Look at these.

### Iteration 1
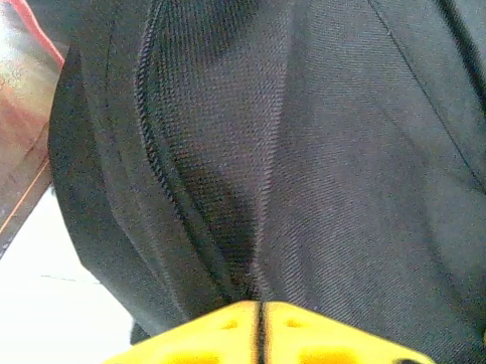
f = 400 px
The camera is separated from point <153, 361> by 0.067 m.
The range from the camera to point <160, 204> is 0.103 m.

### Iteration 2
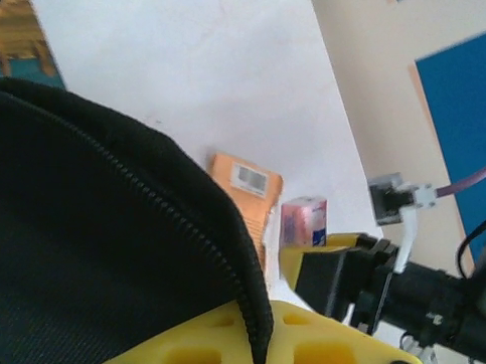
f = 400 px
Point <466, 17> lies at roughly 0.620 m from the camera.
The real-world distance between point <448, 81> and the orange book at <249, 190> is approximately 0.419 m.
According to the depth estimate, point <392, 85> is 0.727 m from the camera.
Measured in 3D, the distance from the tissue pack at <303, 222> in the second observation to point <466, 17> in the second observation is 0.506 m.
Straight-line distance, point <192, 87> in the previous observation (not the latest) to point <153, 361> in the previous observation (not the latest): 0.067 m.
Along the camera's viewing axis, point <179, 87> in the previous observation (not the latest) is 0.105 m out.
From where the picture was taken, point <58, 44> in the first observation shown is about 0.203 m away.
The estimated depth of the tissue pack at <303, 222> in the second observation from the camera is 0.357 m.
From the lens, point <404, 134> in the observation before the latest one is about 0.201 m away.
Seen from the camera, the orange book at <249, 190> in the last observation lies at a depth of 0.504 m.
